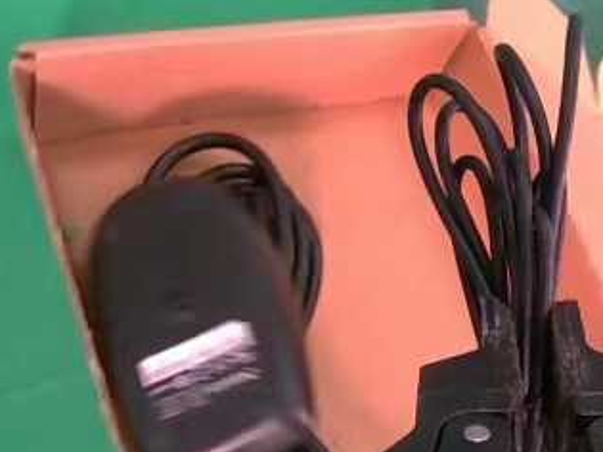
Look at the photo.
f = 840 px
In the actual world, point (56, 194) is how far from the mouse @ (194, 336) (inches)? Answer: Straight-line distance, point (56, 194) to the mouse @ (194, 336): 4.1 in.
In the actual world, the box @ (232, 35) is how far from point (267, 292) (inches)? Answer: Straight-line distance, the box @ (232, 35) to point (267, 292): 4.2 in.
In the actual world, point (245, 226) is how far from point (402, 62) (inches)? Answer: Straight-line distance, point (245, 226) to point (402, 62): 5.2 in.
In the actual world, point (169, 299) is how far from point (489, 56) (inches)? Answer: Straight-line distance, point (169, 299) to point (489, 56): 6.9 in.
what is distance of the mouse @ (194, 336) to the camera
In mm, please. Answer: Along the camera's viewing axis, the mouse @ (194, 336) is 244 mm out.
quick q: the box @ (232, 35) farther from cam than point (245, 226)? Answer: Yes
